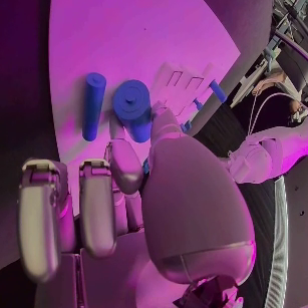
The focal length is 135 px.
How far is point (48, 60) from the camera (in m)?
0.059
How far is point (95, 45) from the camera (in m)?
0.072
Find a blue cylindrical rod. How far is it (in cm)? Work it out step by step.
Position in the image: (93, 105)
Edges: (91, 141), (96, 74)
Size in pixels = √((96 − 91)² + (141 − 74)²) = 67 px
Physical size ≈ 4.8 cm
Distance = focal length × physical size ÷ size in pixels = 135 × 4.8 ÷ 67 = 9.7 cm
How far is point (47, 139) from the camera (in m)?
0.099
